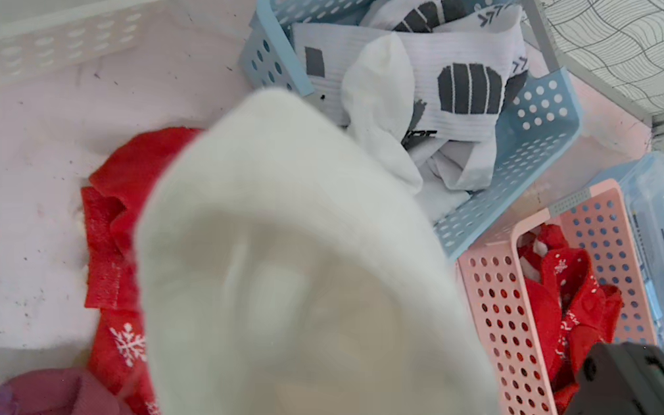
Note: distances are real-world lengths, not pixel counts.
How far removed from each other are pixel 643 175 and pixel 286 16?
44.6 cm

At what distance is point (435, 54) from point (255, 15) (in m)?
0.151

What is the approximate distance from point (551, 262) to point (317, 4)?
0.308 meters

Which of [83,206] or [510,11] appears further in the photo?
[510,11]

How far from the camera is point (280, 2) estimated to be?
0.307 metres

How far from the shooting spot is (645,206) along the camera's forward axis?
1.496ft

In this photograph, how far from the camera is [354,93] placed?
32.5cm

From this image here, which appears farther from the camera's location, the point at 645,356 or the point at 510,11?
the point at 510,11

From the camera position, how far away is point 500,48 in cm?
36.1

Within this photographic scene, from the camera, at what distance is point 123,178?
0.912 ft

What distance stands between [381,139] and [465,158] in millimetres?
100

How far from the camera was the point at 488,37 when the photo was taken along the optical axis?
364 mm

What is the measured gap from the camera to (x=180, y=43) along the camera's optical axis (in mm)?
343

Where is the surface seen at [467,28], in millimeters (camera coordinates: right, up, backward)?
(124, 152, -393)

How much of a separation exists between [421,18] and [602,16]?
0.309 metres

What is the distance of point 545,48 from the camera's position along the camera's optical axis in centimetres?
42.8

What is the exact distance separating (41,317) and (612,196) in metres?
0.522

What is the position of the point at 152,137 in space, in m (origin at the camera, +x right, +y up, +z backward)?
(-0.113, 0.042, -0.318)

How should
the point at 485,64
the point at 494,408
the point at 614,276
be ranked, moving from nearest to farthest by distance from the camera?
the point at 494,408 → the point at 485,64 → the point at 614,276

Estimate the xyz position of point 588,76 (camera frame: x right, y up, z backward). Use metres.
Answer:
(0.394, 0.189, -0.629)

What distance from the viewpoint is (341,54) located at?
34.9 centimetres

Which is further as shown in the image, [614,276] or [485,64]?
[614,276]

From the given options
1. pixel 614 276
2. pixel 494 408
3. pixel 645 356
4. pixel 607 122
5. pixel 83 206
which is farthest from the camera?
pixel 607 122
